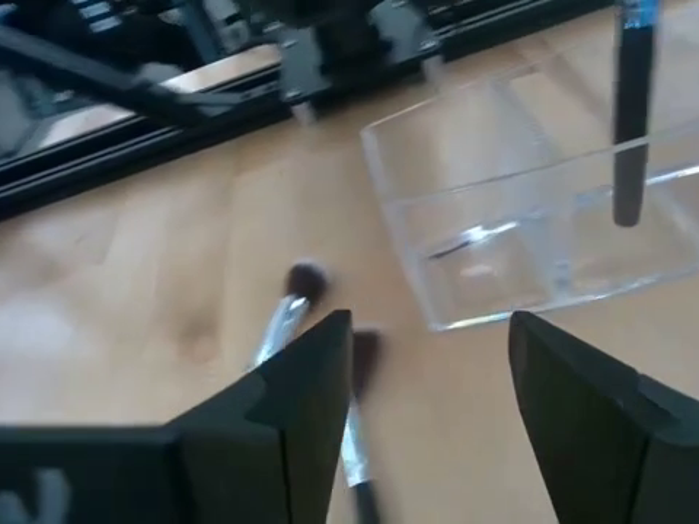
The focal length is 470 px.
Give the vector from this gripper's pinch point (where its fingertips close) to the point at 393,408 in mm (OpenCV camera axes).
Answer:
(-1, 42, 88)

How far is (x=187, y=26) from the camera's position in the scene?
1.601m

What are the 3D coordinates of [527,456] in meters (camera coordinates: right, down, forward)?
(0.065, 0.071, 0.165)

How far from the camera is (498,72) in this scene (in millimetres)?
355

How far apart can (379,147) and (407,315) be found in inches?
5.99

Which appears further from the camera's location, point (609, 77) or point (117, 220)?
point (117, 220)

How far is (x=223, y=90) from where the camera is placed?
1.437 ft

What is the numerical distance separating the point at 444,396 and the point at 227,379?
0.107 metres

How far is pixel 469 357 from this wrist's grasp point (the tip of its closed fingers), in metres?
0.101

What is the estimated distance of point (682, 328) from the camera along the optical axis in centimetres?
17.8

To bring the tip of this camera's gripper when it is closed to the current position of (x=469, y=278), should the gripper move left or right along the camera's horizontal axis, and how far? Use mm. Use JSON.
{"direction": "right", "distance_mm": 40}

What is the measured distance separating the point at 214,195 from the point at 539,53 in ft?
0.892

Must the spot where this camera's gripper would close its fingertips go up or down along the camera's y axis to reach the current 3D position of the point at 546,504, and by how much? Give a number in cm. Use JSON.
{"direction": "down", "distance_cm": 6.3}

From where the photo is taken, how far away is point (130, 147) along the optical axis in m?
0.413

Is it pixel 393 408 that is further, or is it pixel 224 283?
pixel 224 283

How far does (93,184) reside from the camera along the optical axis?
0.420 meters

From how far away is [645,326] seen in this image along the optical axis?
18.3 centimetres

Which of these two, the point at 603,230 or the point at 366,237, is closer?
the point at 603,230

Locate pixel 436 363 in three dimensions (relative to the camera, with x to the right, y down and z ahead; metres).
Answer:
(0.038, 0.044, 0.204)

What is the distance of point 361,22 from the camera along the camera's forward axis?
0.348m

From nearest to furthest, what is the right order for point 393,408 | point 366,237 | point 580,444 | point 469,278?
point 580,444 < point 393,408 < point 469,278 < point 366,237

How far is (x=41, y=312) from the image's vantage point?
322mm

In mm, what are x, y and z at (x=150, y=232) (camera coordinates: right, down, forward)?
(-141, -21, 349)

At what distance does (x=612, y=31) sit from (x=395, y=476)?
362 mm

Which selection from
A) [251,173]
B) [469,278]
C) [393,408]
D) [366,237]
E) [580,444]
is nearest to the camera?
[580,444]

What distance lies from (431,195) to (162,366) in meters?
0.177

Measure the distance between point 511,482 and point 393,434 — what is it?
4.8 centimetres
